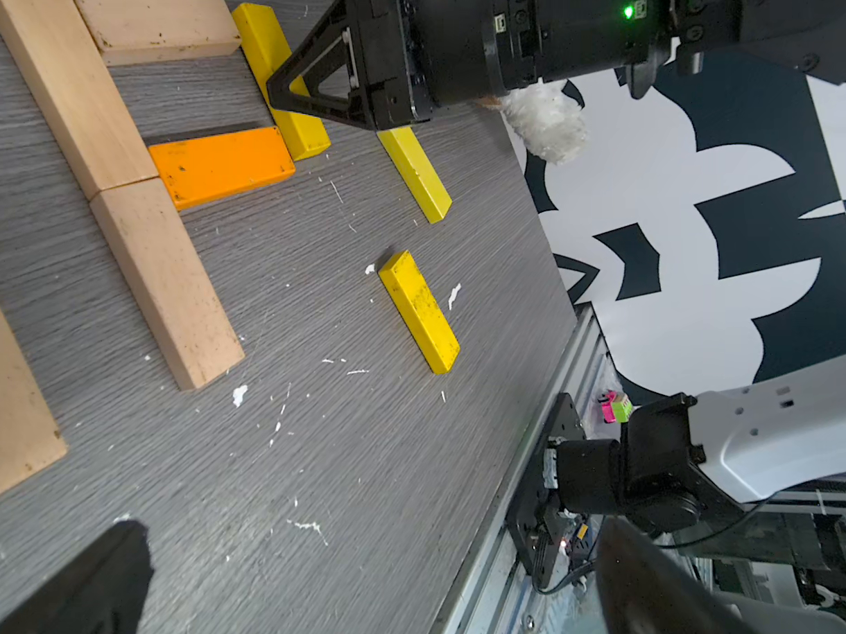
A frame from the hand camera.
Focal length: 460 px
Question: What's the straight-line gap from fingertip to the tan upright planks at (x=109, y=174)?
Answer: 17.8 centimeters

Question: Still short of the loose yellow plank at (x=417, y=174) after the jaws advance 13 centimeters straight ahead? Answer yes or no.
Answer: Yes

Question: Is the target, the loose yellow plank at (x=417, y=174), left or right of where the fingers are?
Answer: Right

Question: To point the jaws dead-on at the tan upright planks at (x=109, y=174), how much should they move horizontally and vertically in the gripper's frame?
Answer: 10.8 centimeters left, 3.8 centimeters up

